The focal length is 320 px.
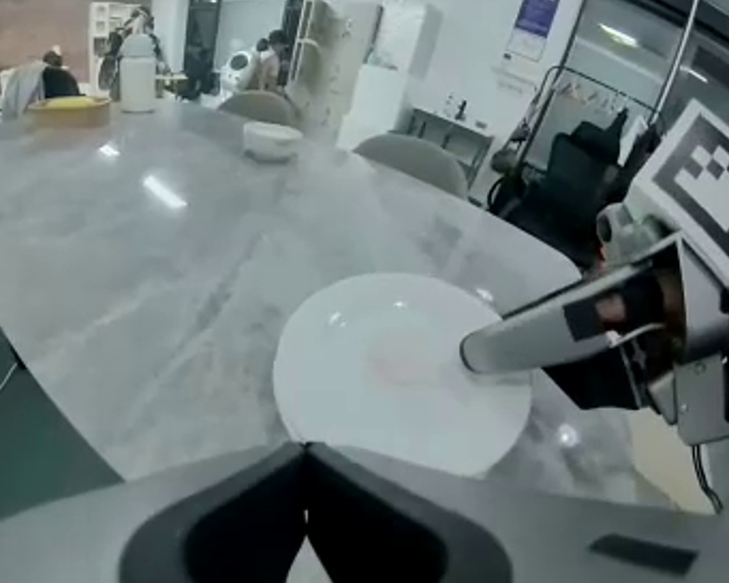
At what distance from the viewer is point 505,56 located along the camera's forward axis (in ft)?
8.008

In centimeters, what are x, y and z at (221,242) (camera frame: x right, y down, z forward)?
(-13.7, -4.8, 28.8)

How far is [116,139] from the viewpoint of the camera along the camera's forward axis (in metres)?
0.427

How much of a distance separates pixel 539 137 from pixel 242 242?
3.224 meters

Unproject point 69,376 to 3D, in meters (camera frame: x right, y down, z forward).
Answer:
(-0.171, 0.053, 0.138)

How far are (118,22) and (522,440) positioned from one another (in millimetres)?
5907

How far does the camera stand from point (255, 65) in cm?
253.1

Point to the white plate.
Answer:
(388, 379)

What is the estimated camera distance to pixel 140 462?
126 millimetres

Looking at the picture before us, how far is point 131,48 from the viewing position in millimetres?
494

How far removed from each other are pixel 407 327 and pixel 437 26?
135.81 inches

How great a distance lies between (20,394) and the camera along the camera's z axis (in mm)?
599

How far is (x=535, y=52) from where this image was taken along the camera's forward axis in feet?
7.637

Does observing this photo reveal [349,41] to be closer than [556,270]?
No

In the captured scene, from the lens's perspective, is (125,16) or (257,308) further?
(125,16)

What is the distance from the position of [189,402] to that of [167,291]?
10.1 cm

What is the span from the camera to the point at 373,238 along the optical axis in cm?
38.7
